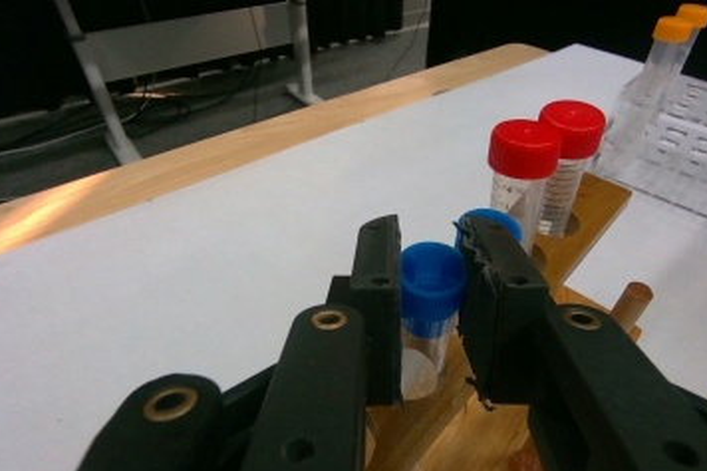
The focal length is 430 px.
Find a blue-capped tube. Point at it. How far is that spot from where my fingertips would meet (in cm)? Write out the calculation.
Where the fingertips would meet: pixel (425, 267), depth ≈ 11.4 cm
Blue-capped tube: pixel (429, 299), depth ≈ 9.1 cm
Ahead = object depth - fingertip depth = 9.1 - 11.4 = -2.3 cm
Right of the fingertips ≈ -0.1 cm
Down from the fingertips ≈ 0.5 cm
Distance = sqrt(ahead^2 + right^2 + down^2) = sqrt((-2.3)^2 + (-0.1)^2 + 0.5^2) = 2.4 cm
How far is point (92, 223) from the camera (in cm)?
29.1
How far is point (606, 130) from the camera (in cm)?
33.0
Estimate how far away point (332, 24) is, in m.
2.269
